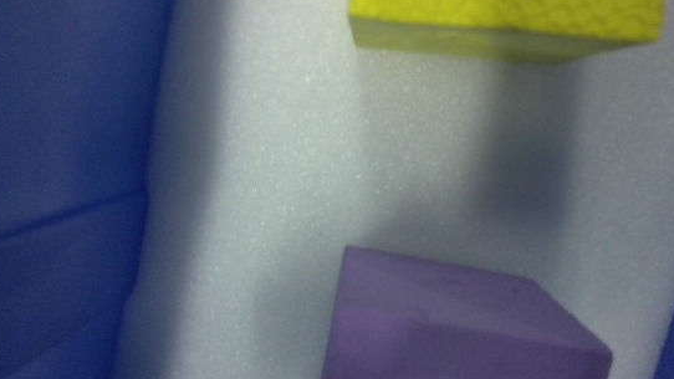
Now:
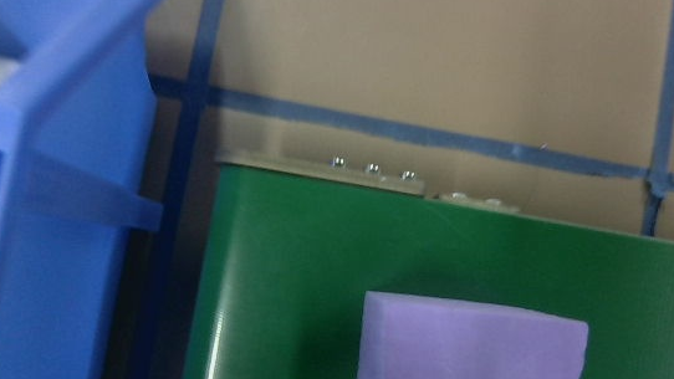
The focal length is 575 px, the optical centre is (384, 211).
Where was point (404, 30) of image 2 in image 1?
out of view
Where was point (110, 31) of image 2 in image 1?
out of view
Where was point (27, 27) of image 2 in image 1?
out of view
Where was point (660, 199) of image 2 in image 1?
out of view
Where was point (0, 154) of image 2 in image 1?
out of view
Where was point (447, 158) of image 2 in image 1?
out of view
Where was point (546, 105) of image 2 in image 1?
out of view
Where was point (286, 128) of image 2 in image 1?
out of view
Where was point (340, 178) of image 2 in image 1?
out of view
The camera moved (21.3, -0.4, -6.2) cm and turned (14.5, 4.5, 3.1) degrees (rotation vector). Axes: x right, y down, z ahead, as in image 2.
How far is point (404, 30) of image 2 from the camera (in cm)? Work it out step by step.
Same point in image 1: out of view, so can't triangulate
Depth by eye ~ 29.7 cm
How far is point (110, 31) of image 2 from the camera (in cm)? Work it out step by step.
Same point in image 1: out of view, so can't triangulate
Depth by eye ~ 18.3 cm
